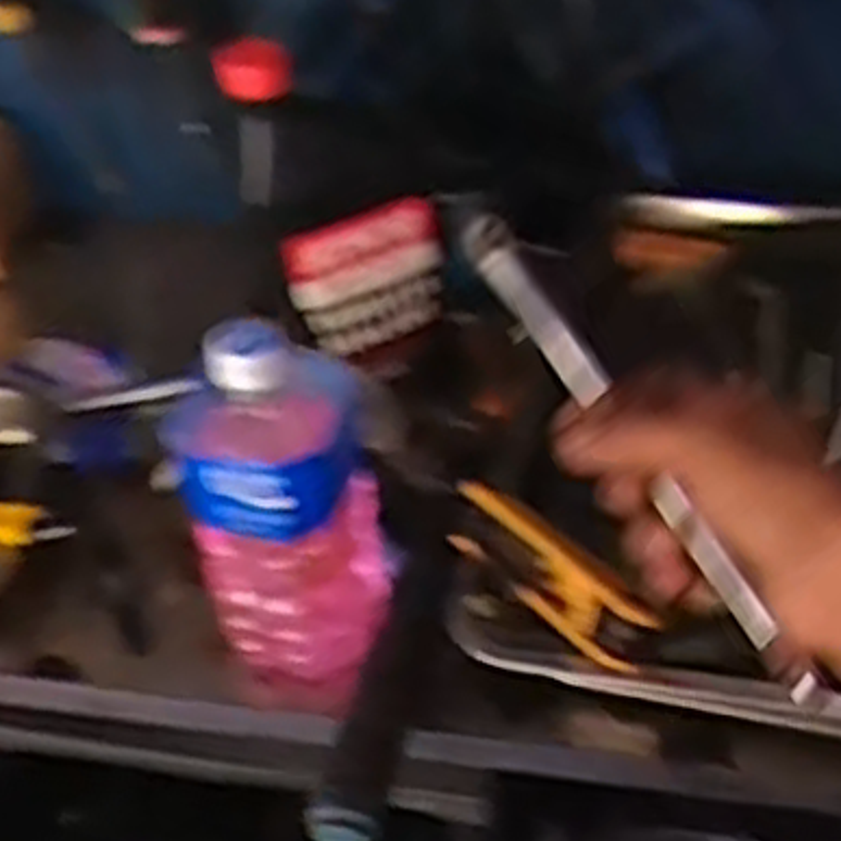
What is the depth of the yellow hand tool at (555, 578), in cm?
69.5
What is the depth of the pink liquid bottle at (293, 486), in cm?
72.4
